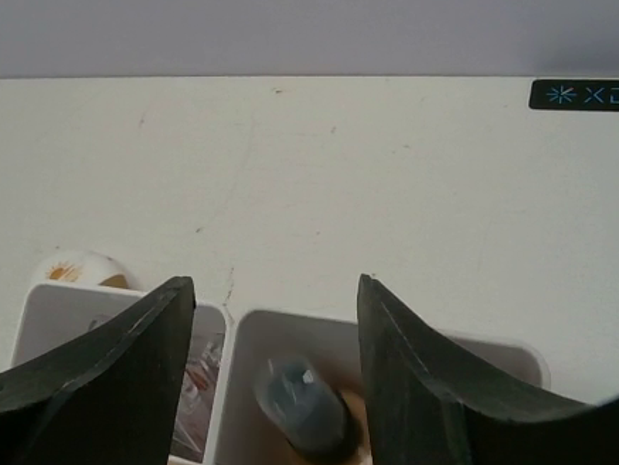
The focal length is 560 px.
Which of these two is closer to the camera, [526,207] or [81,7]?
[526,207]

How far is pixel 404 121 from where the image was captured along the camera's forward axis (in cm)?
42.5

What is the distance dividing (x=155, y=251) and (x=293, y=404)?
0.824 feet

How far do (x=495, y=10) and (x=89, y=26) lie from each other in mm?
376

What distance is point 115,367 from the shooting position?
9.0cm

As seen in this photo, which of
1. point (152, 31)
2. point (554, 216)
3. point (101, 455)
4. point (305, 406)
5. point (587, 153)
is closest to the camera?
point (101, 455)

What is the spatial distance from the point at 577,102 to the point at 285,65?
24.1 cm

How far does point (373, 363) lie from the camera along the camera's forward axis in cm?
12.6

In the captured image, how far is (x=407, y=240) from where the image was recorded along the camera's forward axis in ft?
1.166

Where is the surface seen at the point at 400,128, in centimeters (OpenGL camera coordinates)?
(6.8, 7.9, -42.1)

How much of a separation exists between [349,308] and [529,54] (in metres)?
0.238

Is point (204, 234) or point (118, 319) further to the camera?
point (204, 234)

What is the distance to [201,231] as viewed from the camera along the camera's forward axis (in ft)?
1.332

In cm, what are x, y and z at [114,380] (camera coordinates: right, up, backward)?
(-3.2, -2.4, -9.0)

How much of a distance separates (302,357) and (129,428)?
100 mm

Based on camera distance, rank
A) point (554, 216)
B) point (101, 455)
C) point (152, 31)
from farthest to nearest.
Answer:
point (152, 31) > point (554, 216) > point (101, 455)

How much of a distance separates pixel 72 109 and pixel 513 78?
0.423m

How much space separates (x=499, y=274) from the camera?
1.062ft

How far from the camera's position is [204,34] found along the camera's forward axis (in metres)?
0.496

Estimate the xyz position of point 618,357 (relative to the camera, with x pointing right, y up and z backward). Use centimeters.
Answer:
(15.4, -6.2, -27.8)

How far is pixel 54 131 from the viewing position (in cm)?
54.7

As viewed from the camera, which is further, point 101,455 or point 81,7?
point 81,7

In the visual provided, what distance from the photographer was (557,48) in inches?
15.82
